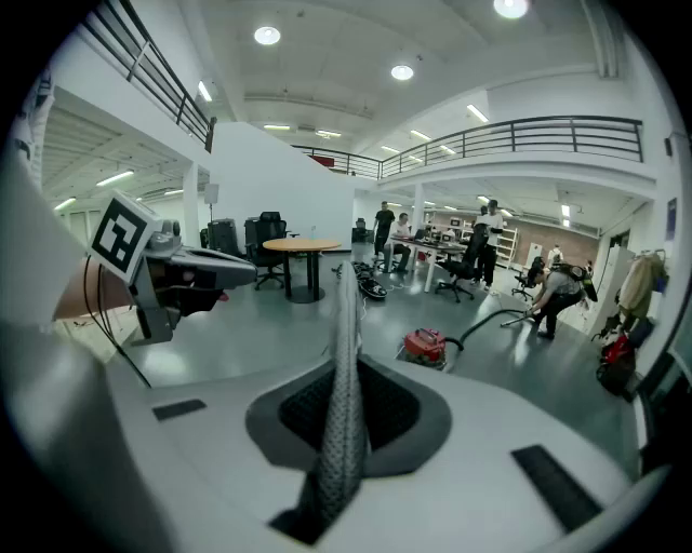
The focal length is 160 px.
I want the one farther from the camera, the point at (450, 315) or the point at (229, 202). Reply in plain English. Ranking the point at (450, 315) and the point at (229, 202) by depth, the farther comes out as the point at (229, 202).
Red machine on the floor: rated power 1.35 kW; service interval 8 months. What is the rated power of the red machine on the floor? The rated power of the red machine is 1.35 kW.
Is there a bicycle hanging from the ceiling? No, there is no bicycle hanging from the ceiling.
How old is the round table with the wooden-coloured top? The age of the table cannot be determined from the photo.
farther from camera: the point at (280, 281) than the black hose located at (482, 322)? yes
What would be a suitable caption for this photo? A fisheye view of a spacious workshop office with people, desks and an upper level bordered by railings.
